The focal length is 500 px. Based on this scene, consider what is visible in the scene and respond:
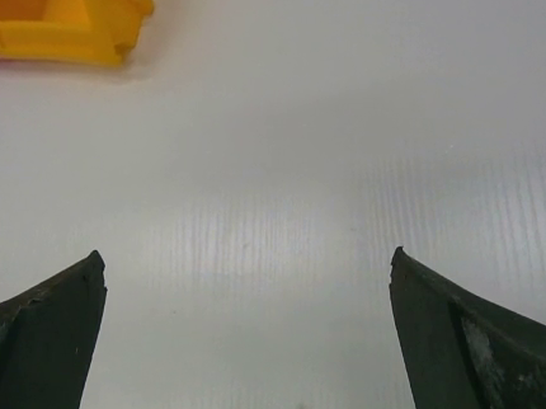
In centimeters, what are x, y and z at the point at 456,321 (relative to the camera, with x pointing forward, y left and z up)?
(9.8, -3.6, -2.3)

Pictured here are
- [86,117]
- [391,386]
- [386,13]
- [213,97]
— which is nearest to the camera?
[391,386]

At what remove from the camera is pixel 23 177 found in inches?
15.46

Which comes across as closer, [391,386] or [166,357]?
[391,386]

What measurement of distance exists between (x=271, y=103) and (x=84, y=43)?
141 mm

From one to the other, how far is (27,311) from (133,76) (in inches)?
11.99

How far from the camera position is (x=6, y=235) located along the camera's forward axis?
388 millimetres

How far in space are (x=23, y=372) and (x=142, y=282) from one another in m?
0.247

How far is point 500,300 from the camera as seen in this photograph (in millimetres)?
269

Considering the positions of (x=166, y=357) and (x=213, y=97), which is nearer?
(x=166, y=357)

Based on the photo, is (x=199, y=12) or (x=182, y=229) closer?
(x=182, y=229)

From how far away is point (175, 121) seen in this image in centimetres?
35.7

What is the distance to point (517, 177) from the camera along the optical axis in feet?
0.910

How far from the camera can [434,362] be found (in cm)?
11.1

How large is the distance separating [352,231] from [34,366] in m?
0.222

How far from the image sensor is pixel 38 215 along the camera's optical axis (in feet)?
1.251

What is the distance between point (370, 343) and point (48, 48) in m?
0.306

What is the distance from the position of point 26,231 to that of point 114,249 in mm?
85

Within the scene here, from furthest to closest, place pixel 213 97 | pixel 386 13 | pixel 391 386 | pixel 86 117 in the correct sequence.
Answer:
pixel 86 117, pixel 213 97, pixel 386 13, pixel 391 386

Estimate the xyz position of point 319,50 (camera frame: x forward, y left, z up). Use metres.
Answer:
(0.331, -0.031, 0.102)

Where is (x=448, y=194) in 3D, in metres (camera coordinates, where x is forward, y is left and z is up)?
(0.287, -0.101, 0.006)

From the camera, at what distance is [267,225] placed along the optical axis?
1.049ft

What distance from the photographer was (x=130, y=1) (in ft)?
1.172
